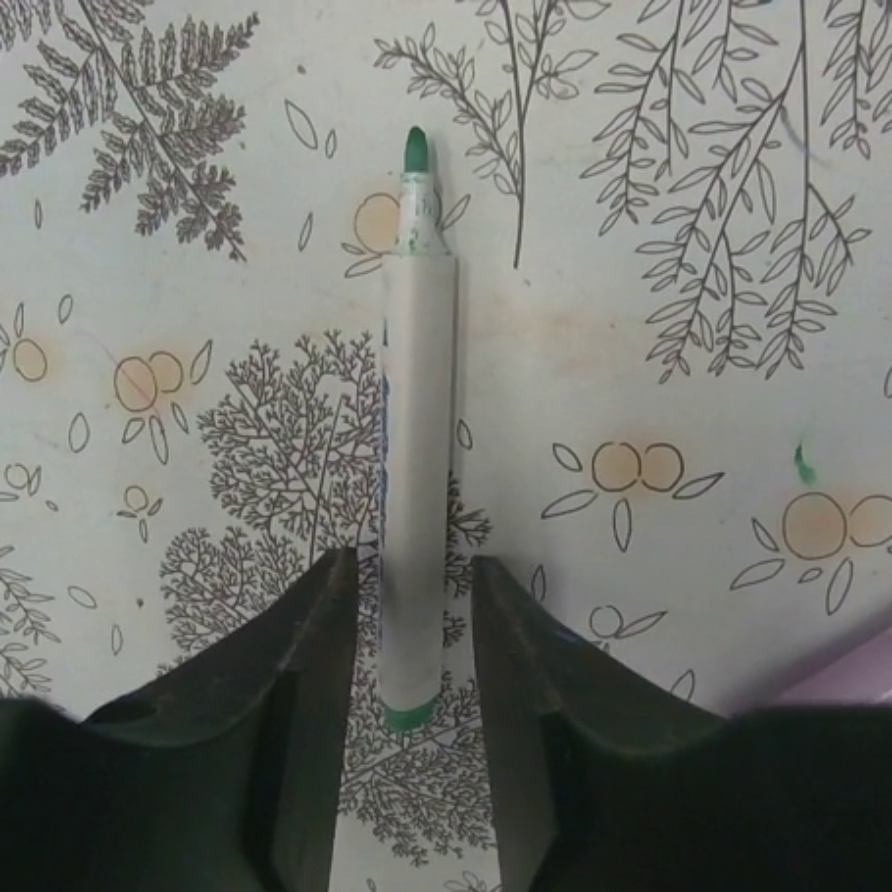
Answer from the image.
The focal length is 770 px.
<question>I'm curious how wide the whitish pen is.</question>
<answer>13 mm.</answer>
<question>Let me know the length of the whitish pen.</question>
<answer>115 mm.</answer>
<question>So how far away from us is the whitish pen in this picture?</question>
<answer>142 mm.</answer>
